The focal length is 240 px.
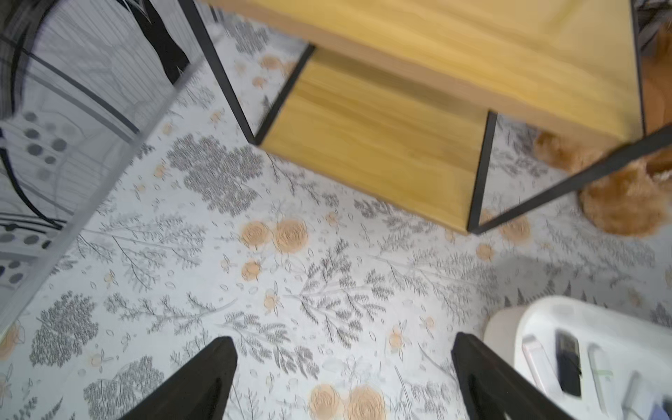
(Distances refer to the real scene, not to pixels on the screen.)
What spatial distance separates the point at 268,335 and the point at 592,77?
12.26 inches

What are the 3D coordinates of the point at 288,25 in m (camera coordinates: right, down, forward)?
(-0.031, -0.106, 0.145)

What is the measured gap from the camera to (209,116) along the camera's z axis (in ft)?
1.038

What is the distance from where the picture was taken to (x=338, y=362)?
23.8 centimetres

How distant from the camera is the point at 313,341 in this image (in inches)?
9.54

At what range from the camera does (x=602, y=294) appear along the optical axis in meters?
0.275

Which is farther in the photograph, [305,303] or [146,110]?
[146,110]

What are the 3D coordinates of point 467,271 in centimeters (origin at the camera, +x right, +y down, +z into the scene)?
(15.0, 6.6, 27.5)

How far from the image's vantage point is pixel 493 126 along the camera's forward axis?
13.13 inches

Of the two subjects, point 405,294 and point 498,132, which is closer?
point 405,294

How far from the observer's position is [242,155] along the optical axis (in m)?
0.302

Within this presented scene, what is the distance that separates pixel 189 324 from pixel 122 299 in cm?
7.4

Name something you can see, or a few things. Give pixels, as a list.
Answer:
- box [538, 312]

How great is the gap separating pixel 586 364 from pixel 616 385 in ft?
0.102

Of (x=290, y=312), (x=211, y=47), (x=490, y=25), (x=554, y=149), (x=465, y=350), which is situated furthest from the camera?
(x=554, y=149)

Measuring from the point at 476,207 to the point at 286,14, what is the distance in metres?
0.271

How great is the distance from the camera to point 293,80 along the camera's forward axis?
1.110 feet

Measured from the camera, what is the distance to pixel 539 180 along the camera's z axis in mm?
318
